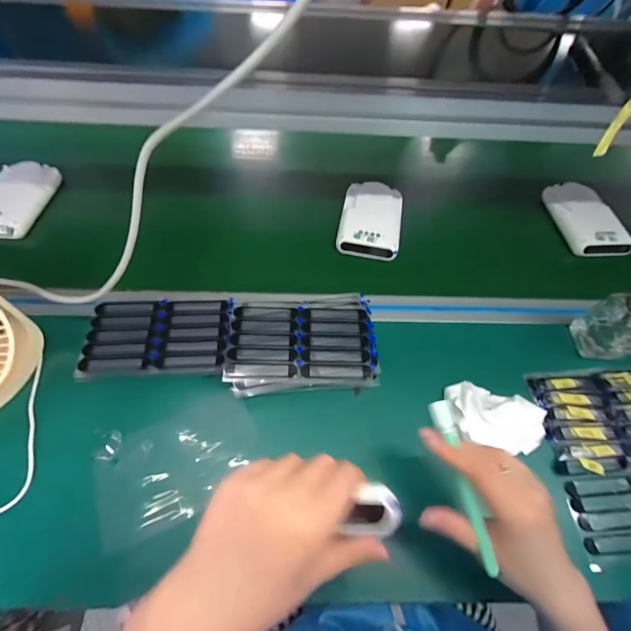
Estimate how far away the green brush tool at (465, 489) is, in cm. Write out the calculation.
Edges: (437, 401), (498, 577)
Actual size parallel to the image plane ≈ 14.4 cm
Size in the image = √((498 - 437)² + (577 - 401)²) = 186 px
Focal length ≈ 340 px
Depth = focal length · actual size / size in the image = 340 · 14.4 / 186 = 26.3 cm
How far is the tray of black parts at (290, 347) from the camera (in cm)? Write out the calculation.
Edges: (225, 351), (376, 341)
Actual size parallel to the image plane ≈ 18.8 cm
Size in the image = √((376 - 225)² + (351 - 341)²) = 151 px
Depth = focal length · actual size / size in the image = 340 · 18.8 / 151 = 42.3 cm
